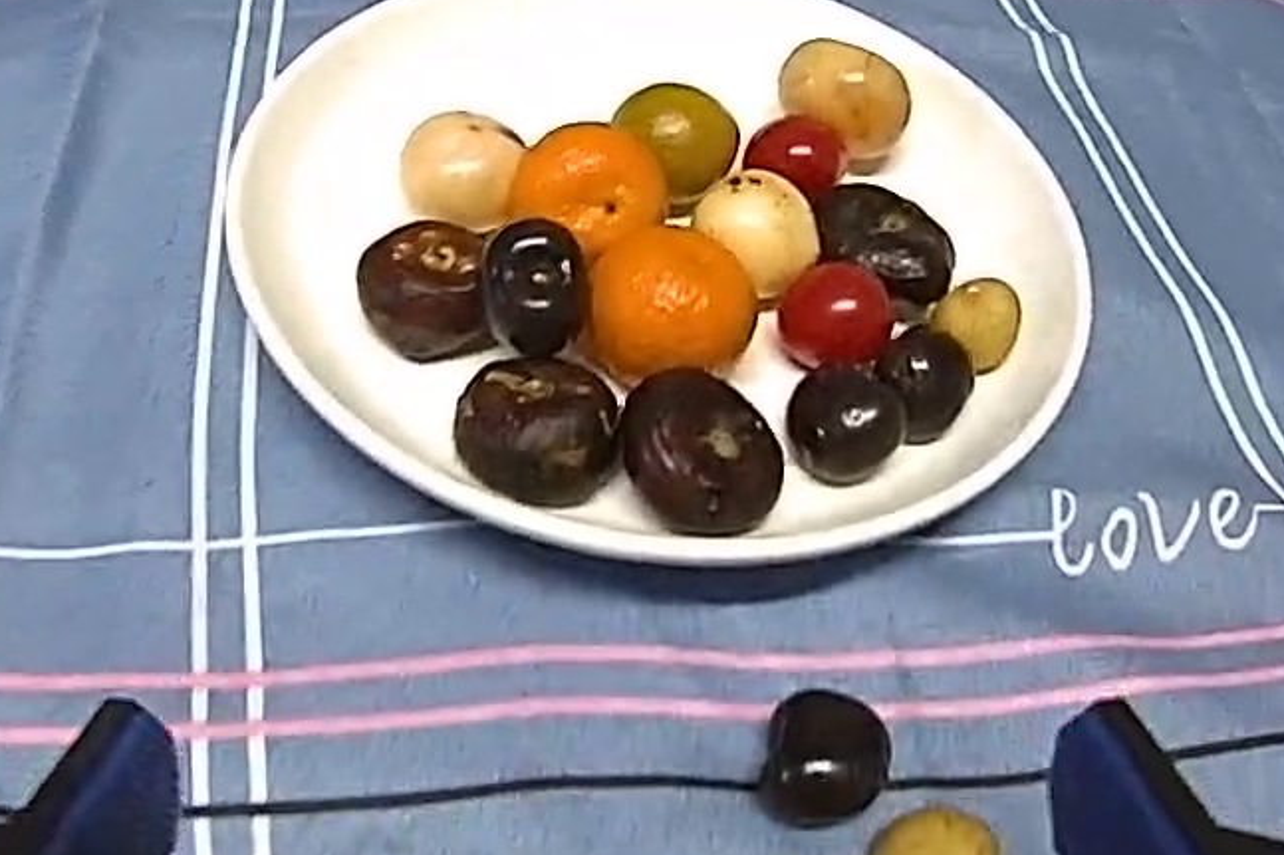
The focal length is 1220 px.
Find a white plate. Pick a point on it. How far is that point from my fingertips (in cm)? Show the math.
Where the fingertips would meet: at (605, 693), depth ≈ 13.1 cm
White plate: at (536, 44), depth ≈ 42.0 cm
Ahead = object depth - fingertip depth = 42.0 - 13.1 = 28.9 cm
Right of the fingertips ≈ -2.5 cm
Down from the fingertips ≈ -15.2 cm
Distance = sqrt(ahead^2 + right^2 + down^2) = sqrt(28.9^2 + (-2.5)^2 + (-15.2)^2) = 32.7 cm
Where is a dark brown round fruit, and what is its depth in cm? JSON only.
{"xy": [703, 455], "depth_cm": 29.1}
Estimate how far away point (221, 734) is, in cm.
26.3
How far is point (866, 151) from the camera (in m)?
0.393
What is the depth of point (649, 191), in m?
0.342
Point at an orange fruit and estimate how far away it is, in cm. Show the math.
Location: (592, 177)
Edges: (525, 153), (659, 221)
Size in the image = sqrt((659 - 525)^2 + (221 - 153)^2) = 150 px
Actual size ≈ 4.3 cm
Depth = focal length * actual size / size in the image = 1220 * 4.3 / 150 = 35.0 cm
